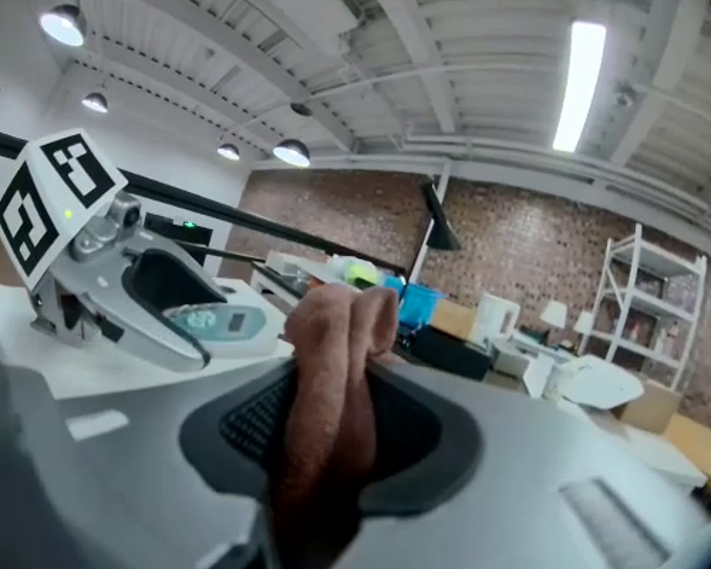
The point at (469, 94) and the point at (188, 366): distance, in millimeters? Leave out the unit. 2912
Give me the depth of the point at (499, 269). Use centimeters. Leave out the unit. 227
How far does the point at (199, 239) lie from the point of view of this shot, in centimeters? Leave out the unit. 482
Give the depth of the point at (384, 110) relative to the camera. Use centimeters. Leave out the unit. 211
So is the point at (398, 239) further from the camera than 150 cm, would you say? Yes.
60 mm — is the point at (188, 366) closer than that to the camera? No.
